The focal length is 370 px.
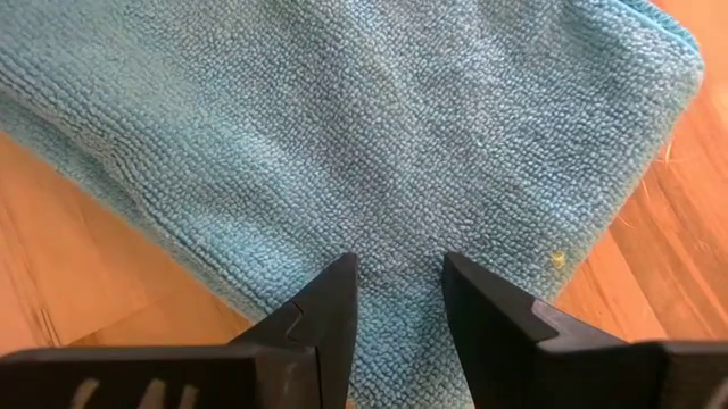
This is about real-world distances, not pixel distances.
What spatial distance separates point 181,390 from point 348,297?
0.047m

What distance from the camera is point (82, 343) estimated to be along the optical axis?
117mm

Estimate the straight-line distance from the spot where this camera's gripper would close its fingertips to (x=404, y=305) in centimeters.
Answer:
1.1

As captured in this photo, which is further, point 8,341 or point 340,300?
point 8,341

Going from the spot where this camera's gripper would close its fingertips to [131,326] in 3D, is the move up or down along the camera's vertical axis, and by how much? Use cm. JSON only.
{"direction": "down", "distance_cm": 2.1}

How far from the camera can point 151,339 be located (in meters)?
0.118

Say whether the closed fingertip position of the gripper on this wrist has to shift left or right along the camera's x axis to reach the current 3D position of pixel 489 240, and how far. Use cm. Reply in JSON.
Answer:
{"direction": "right", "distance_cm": 2.7}

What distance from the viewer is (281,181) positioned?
11.5 cm

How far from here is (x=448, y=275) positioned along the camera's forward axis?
0.327 feet

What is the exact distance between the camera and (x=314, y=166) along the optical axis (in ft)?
0.386

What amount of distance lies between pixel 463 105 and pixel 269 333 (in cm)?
9.5

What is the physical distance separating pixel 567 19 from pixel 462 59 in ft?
0.131

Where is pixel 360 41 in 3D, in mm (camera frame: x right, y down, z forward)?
(-2, -55, 122)

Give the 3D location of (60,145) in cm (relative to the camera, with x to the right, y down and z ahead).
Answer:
(-10.0, -2.0, 11.9)

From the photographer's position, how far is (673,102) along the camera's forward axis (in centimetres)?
11.9

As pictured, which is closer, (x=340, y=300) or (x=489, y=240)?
(x=340, y=300)

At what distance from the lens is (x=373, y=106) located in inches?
4.69

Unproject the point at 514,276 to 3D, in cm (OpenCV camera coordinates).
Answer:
(4.5, 2.1, 11.1)

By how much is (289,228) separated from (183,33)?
78mm

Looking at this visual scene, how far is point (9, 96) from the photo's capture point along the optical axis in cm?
11.8

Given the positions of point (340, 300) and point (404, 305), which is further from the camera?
point (404, 305)

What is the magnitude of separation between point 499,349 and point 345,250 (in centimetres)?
5.4

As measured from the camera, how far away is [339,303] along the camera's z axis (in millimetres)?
73

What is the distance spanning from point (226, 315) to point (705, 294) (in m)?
0.157

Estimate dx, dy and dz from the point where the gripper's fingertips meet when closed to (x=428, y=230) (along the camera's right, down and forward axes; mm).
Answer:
(8, -11, 5)
